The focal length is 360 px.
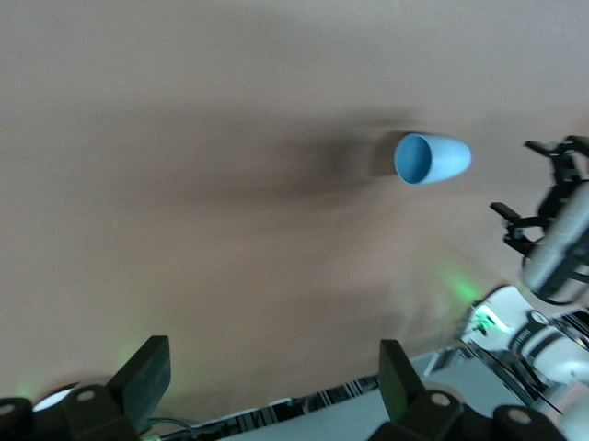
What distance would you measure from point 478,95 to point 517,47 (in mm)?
87

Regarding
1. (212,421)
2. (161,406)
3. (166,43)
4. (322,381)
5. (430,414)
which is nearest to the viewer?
(430,414)

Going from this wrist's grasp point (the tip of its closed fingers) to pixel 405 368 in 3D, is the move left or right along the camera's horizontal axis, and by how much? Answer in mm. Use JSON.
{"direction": "right", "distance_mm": 48}

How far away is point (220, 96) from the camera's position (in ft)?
1.376

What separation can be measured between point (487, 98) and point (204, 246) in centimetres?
52.1

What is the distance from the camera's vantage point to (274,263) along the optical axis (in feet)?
1.974

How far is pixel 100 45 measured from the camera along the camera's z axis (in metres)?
0.348

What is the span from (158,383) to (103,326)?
0.471 m

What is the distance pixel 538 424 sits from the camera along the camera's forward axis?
9.2 cm

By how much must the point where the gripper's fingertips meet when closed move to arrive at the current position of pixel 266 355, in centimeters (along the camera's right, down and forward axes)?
(-5.4, 20.8, 57.1)

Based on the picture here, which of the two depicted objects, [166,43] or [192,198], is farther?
[192,198]

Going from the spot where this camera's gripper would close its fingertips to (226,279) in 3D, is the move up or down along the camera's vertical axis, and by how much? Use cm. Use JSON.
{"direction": "down", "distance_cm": 2.8}

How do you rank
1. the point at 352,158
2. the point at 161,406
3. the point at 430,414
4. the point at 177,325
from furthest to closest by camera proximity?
the point at 161,406 > the point at 177,325 > the point at 352,158 > the point at 430,414

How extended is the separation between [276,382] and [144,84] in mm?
677

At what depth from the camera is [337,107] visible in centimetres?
48.6

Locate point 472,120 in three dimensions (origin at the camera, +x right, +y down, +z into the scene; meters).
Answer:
(0.300, -0.178, 0.607)

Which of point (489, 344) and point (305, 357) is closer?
point (305, 357)

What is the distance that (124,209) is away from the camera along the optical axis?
1.473ft

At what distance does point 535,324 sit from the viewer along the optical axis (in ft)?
3.012

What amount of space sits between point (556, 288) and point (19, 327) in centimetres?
68.9

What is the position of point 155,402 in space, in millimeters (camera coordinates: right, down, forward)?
(-55, 69, 137)

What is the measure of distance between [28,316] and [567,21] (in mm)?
918

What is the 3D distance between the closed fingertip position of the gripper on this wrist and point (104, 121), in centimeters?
34.6

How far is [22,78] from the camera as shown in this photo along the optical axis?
339 mm

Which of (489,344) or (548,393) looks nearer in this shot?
(548,393)

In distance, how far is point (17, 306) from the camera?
463 mm

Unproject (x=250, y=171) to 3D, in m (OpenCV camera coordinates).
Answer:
(-0.064, -0.073, 0.489)
